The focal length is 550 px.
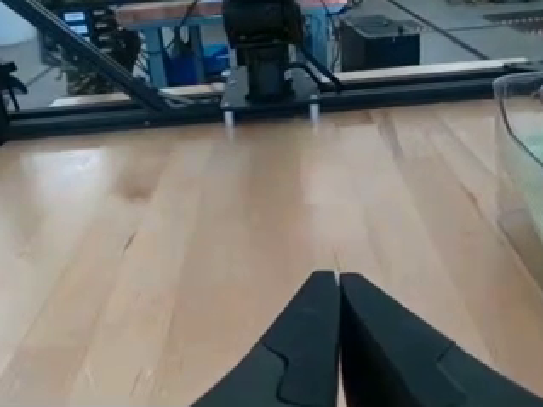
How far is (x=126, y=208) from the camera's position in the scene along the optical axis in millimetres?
514

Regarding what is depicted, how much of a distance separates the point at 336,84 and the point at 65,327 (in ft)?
1.60

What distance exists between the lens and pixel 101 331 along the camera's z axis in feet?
1.17

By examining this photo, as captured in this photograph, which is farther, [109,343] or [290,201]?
[290,201]

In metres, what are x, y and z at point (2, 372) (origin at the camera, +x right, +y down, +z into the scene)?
(-0.159, 0.100, 0.332)

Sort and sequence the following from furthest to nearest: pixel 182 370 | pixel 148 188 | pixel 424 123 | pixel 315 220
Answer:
pixel 424 123, pixel 148 188, pixel 315 220, pixel 182 370

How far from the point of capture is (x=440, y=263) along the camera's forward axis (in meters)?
0.39

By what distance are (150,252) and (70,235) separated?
84mm

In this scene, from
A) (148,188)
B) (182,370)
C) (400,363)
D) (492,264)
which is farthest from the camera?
(148,188)

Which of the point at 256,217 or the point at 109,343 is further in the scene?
the point at 256,217

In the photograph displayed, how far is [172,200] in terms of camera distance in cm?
52.0

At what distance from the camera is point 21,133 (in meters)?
0.73

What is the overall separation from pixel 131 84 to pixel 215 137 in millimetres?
146

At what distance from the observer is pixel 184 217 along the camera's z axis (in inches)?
19.26

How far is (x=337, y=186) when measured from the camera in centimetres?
51.3

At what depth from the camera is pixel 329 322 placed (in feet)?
0.27

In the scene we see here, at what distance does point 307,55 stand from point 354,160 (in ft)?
0.70

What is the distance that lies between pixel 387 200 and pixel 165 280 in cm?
20.1

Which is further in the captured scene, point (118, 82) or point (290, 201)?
point (118, 82)

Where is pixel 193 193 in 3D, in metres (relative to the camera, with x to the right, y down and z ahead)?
(-0.074, -0.009, 0.531)

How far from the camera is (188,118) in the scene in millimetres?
720

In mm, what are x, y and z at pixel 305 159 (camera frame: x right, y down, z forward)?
(36, -46, 578)
